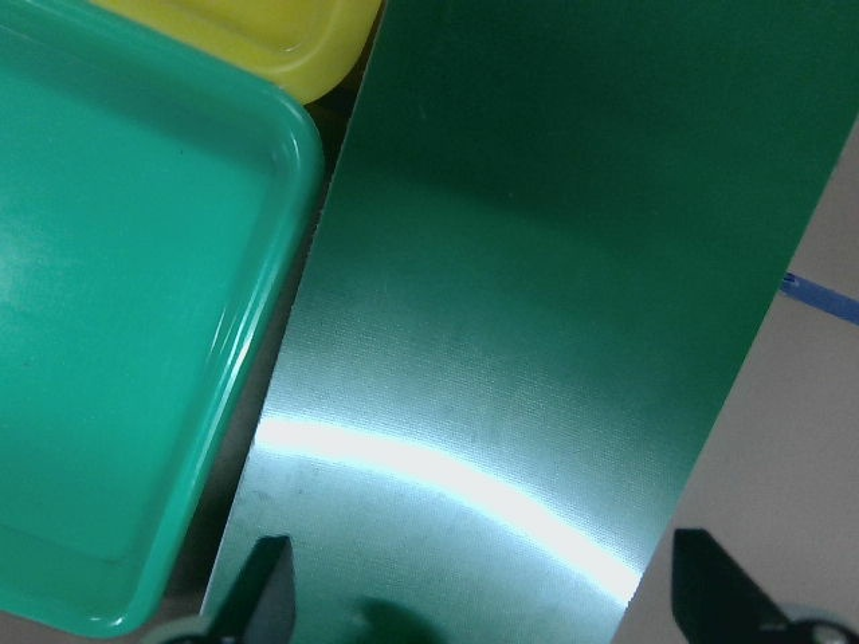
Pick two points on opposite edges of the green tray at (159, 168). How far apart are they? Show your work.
Physical size ≈ 22.6 cm
Edge pixels: (160, 36), (160, 593)
Size in the image = 593 - 36 = 557 px
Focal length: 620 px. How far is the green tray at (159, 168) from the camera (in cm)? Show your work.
Depth = focal length · physical size / size in the image = 620 · 22.6 / 557 = 25.2 cm
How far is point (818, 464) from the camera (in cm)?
30.5
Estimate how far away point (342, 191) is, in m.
0.195
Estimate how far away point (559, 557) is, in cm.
22.9
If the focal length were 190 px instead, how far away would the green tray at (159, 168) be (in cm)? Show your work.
Depth = focal length · physical size / size in the image = 190 · 22.6 / 557 = 7.7 cm
